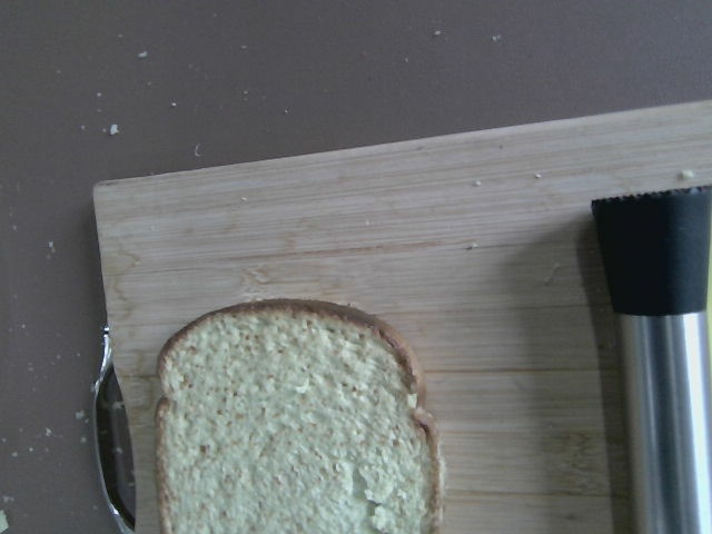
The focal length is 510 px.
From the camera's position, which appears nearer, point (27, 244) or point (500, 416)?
point (500, 416)

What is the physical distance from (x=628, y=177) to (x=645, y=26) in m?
0.059

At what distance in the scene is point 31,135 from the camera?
25.2 centimetres

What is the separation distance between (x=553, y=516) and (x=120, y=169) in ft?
0.764

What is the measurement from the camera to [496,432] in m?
0.188

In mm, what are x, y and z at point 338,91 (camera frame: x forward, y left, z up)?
(213, 8, 72)

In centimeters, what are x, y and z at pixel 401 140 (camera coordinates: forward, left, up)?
(20.8, -1.8, 5.0)

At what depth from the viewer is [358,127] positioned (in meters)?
0.212

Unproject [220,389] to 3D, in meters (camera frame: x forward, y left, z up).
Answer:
(0.195, 0.052, -0.047)

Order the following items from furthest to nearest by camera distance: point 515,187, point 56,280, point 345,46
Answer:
point 56,280
point 345,46
point 515,187

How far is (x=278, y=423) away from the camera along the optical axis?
0.191m

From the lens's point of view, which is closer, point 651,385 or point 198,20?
point 651,385

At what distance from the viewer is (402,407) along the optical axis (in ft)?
0.587

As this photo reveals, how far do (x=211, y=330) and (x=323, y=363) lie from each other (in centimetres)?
4.5

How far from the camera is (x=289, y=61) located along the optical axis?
218 millimetres

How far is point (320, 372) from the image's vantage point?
0.185 meters

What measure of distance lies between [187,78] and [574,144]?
0.541 feet

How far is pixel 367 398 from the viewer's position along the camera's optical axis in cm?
18.2

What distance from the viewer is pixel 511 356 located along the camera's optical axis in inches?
7.30

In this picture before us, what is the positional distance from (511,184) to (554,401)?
0.078m

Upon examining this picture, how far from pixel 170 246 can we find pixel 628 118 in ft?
0.590

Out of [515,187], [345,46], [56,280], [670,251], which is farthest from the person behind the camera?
[56,280]

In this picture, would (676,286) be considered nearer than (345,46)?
Yes
